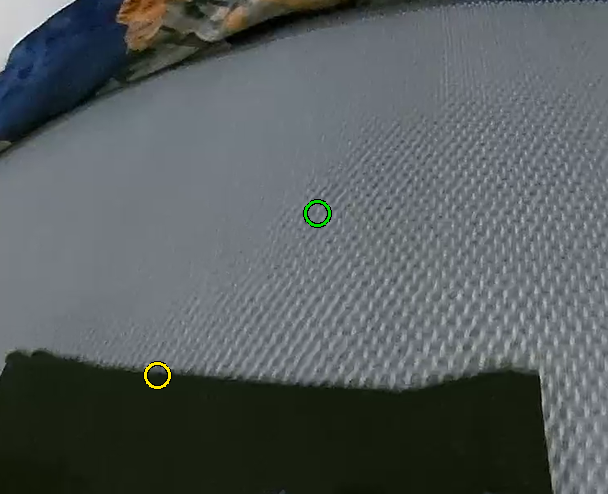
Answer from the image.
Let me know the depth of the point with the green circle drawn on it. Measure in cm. 24.5 centimetres.
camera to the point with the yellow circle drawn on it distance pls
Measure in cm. 20.7 centimetres.
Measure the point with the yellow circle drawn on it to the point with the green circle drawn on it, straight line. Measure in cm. 10.5 centimetres.
